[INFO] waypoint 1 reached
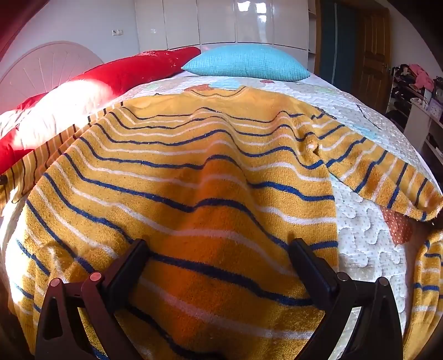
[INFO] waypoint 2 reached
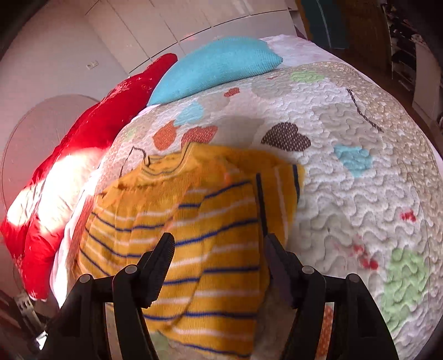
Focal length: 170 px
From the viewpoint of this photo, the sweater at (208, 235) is 15.8 centimeters away.
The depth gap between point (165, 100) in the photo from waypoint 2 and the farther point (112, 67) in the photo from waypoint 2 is 95.4 centimeters.
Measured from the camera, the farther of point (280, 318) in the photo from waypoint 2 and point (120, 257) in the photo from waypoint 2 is point (120, 257) in the photo from waypoint 2.
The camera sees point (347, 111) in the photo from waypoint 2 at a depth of 20.0 centimeters.
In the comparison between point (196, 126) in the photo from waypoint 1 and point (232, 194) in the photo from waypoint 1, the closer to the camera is point (232, 194) in the photo from waypoint 1.
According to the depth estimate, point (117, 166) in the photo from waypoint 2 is 44.4 centimeters from the camera.
